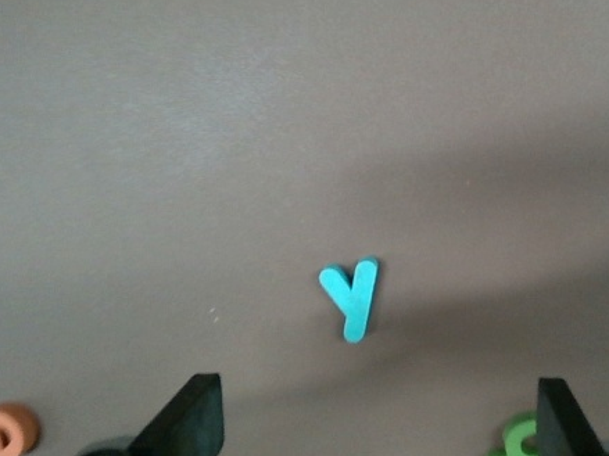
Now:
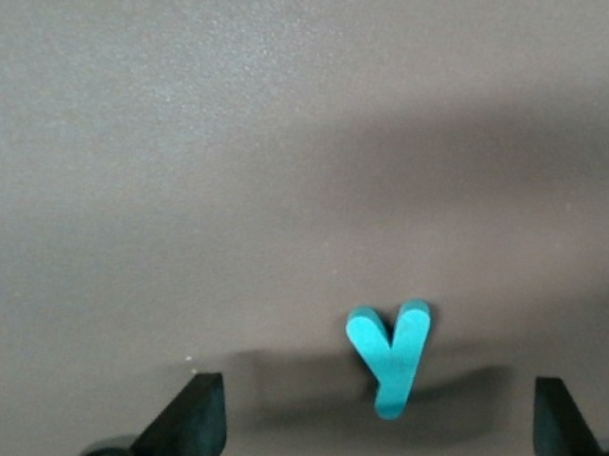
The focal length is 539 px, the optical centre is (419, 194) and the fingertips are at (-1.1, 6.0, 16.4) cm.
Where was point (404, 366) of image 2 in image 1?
[361, 304]
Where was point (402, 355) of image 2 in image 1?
[360, 295]
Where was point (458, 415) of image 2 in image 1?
[405, 339]
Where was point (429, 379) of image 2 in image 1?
[382, 313]
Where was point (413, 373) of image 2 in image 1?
[368, 309]
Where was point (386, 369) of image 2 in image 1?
[349, 306]
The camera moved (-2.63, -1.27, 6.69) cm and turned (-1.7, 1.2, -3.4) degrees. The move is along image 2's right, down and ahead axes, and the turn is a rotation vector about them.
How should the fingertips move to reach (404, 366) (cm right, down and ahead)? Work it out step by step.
In image 1: (361, 304)
Lens distortion: small
Corrected for the turn = (361, 304) rotated by (1.7, -1.2, 3.4) degrees = (344, 284)
Disparity in y = 284 − 366 = -82 px
Pixels from centre = 284 − 194 = 90 px
Depth = (focal length × move down − pixels from centre × move ahead) ÷ disparity = (539 × (-1.27) − 90 × 6.69) ÷ (-82) = (-684.53 − 602.1) ÷ (-82) = -1286.63 ÷ (-82) = 15.7 cm
Right of the camera = (x − centre x) × depth ÷ focal length = (404 − 419) × 15.7 ÷ 539 = -0.4 cm
Down from the camera = (y − centre y) × depth ÷ focal length = (366 − 194) × 15.7 ÷ 539 = 5.0 cm
From the fingertips = (right, down, depth) − fingertips = (-0.4, 5.0, 15.7) − (-1.1, 6.0, 16.4) = (0.7, -1.0, -0.7) cm
Would closing now pinch that exact spot? maybe
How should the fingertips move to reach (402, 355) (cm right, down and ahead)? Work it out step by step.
In image 1: (360, 295)
Lens distortion: small
Corrected for the turn = (360, 295) rotated by (1.7, -1.2, 3.4) degrees = (343, 275)
Disparity in y = 275 − 355 = -80 px
Pixels from centre = 275 − 194 = 81 px
Depth = (focal length × move down − pixels from centre × move ahead) ÷ disparity = (539 × (-1.27) − 81 × 6.69) ÷ (-80) = (-684.53 − 541.89) ÷ (-80) = -1226.42 ÷ (-80) = 15.3 cm
Right of the camera = (x − centre x) × depth ÷ focal length = (402 − 419) × 15.3 ÷ 539 = -0.5 cm
Down from the camera = (y − centre y) × depth ÷ focal length = (355 − 194) × 15.3 ÷ 539 = 4.6 cm
From the fingertips = (right, down, depth) − fingertips = (-0.5, 4.6, 15.3) − (-1.1, 6.0, 16.4) = (0.6, -1.4, -1.1) cm
Would closing now pinch that exact spot? maybe
